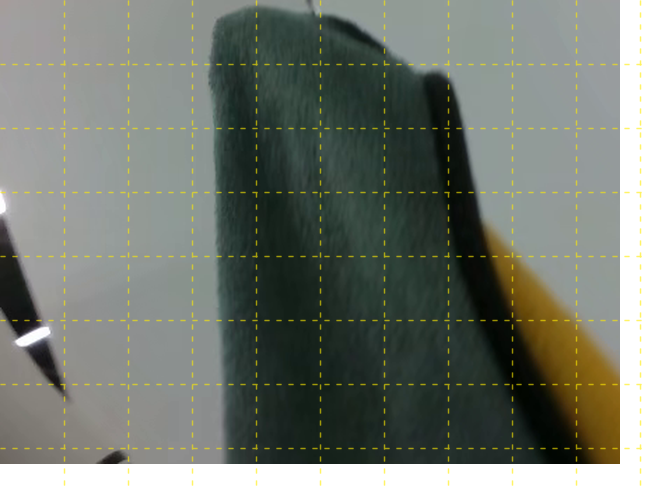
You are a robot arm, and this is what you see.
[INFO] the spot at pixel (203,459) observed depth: 774 mm
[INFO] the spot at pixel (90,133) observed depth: 894 mm
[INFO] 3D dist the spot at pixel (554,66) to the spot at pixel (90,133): 477 mm
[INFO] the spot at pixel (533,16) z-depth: 856 mm
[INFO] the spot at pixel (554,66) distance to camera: 836 mm
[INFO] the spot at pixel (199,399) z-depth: 791 mm
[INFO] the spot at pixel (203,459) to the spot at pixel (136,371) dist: 106 mm
